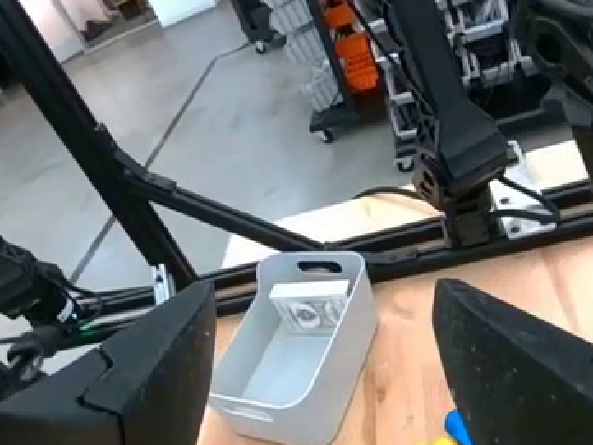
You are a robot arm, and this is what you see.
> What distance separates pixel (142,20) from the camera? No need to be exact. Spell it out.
five hundred sixty-three centimetres
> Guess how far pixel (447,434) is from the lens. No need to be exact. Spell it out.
forty-six centimetres
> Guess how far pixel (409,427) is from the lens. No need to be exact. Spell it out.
forty-eight centimetres
